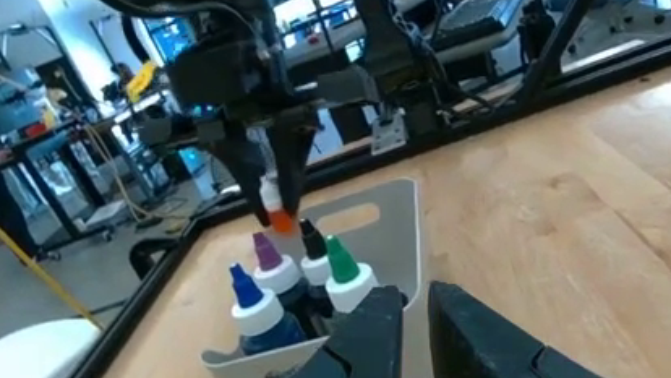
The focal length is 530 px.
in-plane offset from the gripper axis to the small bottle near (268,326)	Left 2 inches, down 4 inches
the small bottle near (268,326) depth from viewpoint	12 inches
